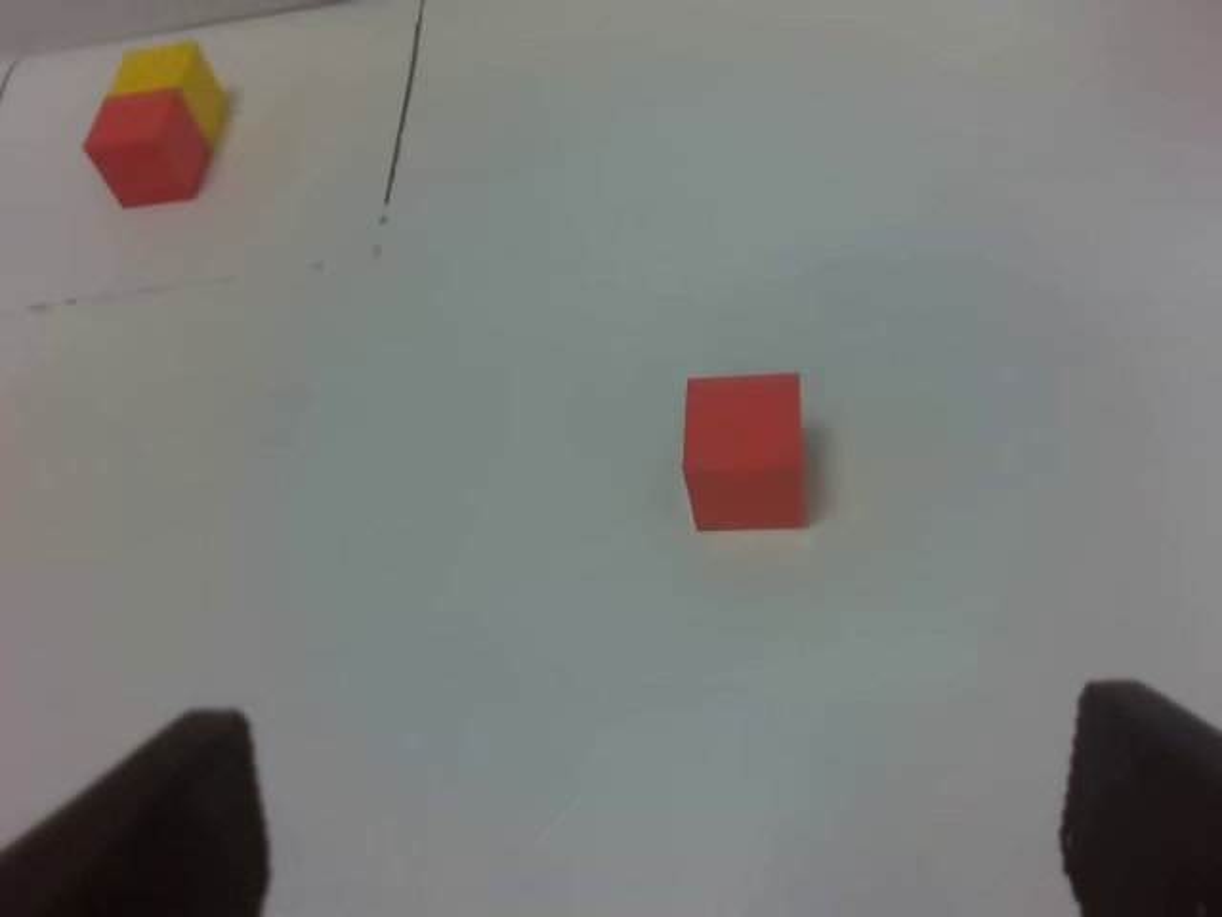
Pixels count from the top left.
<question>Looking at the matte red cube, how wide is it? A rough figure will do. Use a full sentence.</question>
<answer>Width-wise, the matte red cube comes in at 41 mm.</answer>
